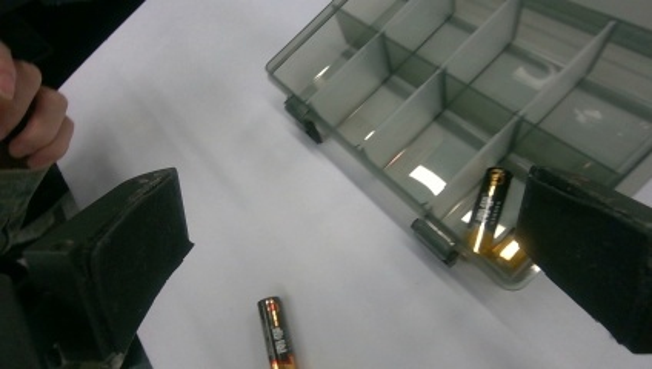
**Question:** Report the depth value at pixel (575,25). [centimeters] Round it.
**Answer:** 18 cm from the camera.

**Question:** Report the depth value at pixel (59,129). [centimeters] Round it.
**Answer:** 22 cm from the camera.

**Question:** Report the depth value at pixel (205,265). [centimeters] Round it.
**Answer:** 24 cm from the camera.

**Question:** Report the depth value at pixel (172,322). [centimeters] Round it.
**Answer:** 23 cm from the camera.

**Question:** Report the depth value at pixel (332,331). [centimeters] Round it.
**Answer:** 19 cm from the camera.

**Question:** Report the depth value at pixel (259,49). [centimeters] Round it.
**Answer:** 30 cm from the camera.

